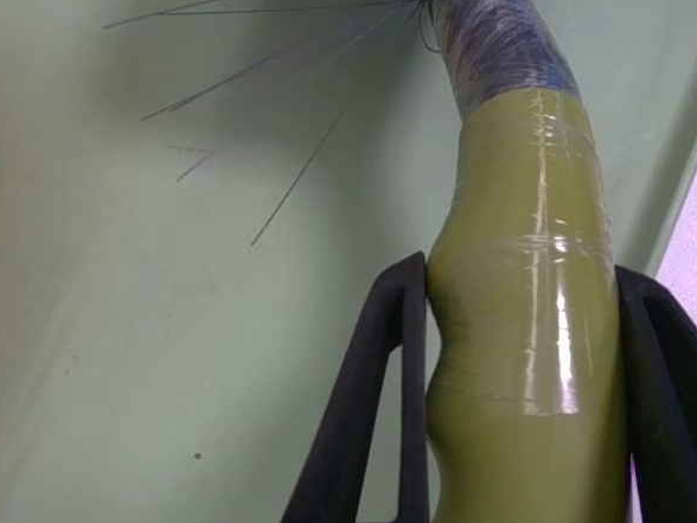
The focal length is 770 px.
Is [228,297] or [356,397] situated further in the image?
[228,297]

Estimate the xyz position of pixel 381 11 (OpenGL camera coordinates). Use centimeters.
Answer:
(1.0, 6.9, -21.6)

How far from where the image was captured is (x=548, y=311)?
0.10 m

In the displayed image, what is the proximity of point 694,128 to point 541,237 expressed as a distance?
4.49 inches

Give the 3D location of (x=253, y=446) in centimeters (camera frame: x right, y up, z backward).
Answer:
(-2.3, -4.6, -19.2)

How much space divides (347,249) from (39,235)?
0.266 feet

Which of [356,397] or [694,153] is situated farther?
[694,153]

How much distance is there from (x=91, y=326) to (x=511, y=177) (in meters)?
0.13

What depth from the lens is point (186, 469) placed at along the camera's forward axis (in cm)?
19.3

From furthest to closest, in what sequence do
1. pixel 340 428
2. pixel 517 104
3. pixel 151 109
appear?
pixel 151 109, pixel 517 104, pixel 340 428

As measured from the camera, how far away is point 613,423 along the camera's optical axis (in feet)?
0.33

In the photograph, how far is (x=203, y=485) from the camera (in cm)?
19.1

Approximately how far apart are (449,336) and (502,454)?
0.77 inches

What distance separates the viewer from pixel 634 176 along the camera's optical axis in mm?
196

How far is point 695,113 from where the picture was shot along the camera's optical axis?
19.8 cm

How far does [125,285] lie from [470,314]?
12.3 cm

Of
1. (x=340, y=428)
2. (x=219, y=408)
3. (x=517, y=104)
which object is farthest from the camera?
(x=219, y=408)

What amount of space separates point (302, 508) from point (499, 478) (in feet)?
0.10

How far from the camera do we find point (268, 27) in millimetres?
220

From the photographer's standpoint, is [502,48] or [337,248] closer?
[502,48]

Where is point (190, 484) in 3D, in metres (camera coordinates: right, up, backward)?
(-0.038, -0.055, -0.192)

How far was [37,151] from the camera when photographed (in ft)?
0.72

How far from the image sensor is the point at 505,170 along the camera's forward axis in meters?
0.12
